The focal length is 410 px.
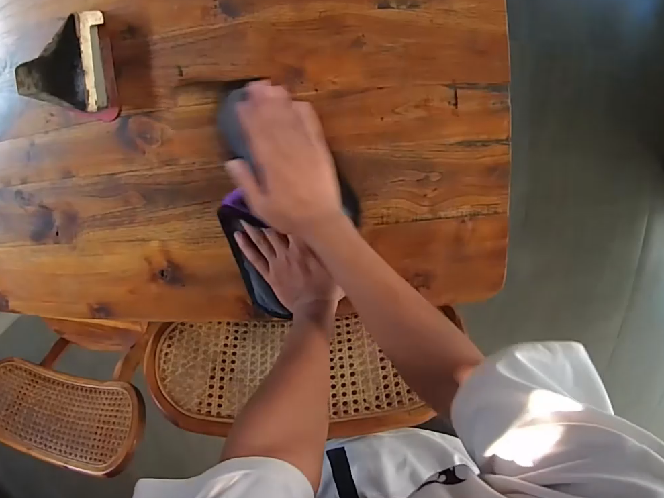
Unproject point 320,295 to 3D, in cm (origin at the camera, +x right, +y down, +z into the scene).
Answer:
(-1.5, 6.0, 52.4)

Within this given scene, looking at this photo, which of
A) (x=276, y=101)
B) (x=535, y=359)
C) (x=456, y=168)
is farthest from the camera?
(x=456, y=168)

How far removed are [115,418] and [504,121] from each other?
880 mm

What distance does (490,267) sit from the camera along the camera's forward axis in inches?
22.00

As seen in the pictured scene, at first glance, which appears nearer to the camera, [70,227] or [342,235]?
[342,235]

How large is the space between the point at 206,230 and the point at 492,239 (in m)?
0.39

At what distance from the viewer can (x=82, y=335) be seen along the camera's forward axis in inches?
37.08

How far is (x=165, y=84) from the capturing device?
1.468 ft

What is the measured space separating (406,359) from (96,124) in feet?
1.57

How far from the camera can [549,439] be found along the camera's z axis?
238mm

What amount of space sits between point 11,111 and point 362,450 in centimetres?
71.5

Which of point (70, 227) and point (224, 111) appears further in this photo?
point (70, 227)

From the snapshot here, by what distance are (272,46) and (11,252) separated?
0.54 meters

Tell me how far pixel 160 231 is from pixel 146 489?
348 mm

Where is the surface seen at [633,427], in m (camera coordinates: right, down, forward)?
(0.196, 0.128, 0.200)

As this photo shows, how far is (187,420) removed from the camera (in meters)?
0.56

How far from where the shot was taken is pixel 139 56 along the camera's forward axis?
1.412 feet

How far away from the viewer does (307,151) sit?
45.8cm

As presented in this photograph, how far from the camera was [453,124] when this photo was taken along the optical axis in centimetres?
47.4

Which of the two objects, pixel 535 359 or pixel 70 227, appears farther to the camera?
pixel 70 227

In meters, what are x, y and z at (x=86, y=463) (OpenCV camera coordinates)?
(-0.496, 0.460, 0.651)

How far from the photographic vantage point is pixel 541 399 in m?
0.27

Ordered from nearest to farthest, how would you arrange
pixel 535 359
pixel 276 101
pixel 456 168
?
pixel 535 359 → pixel 276 101 → pixel 456 168
